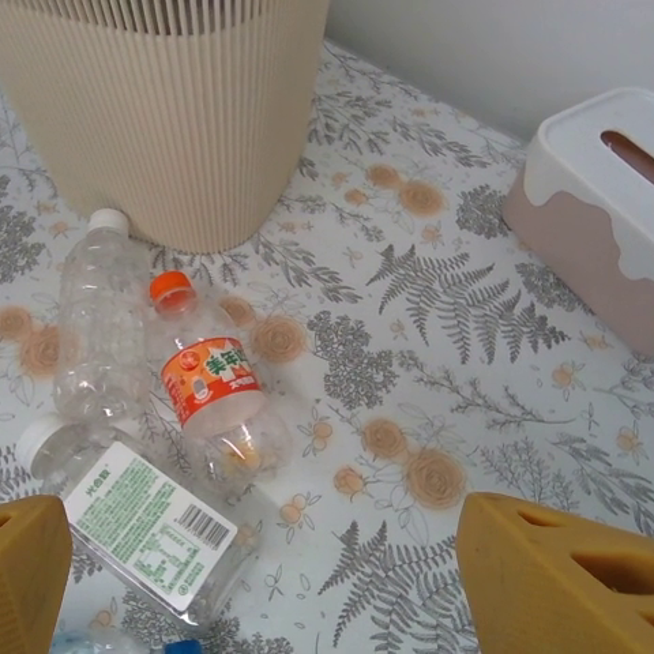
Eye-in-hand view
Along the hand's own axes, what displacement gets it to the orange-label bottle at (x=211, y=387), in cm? left 3.0 centimeters, then down 10.6 centimeters, then forward 20.7 centimeters
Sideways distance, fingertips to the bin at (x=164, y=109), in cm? left 5.8 centimeters
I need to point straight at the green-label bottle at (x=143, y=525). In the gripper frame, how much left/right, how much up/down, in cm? left 6.7 centimeters, then down 16.5 centimeters
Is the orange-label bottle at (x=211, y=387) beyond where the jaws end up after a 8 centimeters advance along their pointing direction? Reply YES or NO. YES
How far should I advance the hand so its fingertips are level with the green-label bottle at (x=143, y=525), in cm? 15.4 centimeters
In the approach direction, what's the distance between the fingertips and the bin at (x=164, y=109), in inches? 10.9 inches
